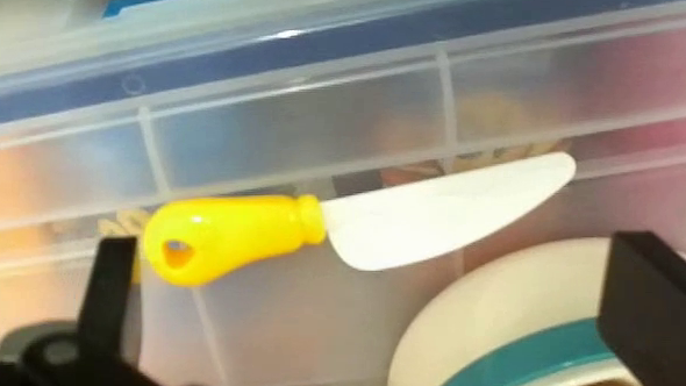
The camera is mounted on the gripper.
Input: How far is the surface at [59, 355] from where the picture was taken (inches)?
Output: 4.3 in.
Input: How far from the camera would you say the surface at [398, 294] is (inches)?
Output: 11.6 in.
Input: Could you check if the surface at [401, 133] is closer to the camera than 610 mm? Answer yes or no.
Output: Yes.
